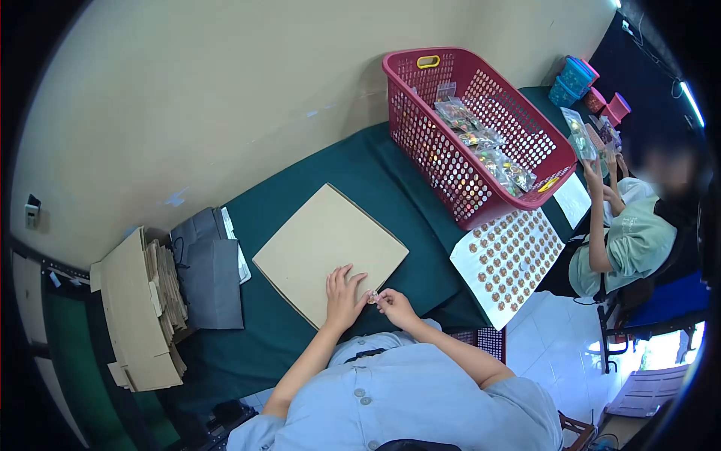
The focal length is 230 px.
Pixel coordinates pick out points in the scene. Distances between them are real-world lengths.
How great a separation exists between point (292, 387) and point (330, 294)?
241mm

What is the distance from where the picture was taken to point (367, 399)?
0.22m

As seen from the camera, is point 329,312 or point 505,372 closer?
point 505,372

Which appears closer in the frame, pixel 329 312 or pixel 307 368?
pixel 307 368

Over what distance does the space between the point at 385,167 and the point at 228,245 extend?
58.6cm

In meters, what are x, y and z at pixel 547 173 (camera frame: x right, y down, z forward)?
(0.600, -0.180, 0.563)

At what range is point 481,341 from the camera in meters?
1.23

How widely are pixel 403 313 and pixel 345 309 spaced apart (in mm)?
133

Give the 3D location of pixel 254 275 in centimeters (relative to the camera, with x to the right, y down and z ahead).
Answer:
(-34.6, 14.7, 65.7)

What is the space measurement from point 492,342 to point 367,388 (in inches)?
50.58

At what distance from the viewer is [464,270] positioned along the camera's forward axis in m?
0.64

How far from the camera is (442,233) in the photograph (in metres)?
0.68

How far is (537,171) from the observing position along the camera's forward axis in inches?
23.93

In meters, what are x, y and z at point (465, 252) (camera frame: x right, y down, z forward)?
(0.306, 0.072, 0.652)

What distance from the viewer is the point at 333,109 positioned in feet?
2.19

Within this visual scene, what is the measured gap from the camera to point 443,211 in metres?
0.70

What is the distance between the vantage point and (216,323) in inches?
22.44

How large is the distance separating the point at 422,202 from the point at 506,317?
1.523 ft

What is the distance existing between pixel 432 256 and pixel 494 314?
275 millimetres

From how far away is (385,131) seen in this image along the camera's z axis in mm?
812
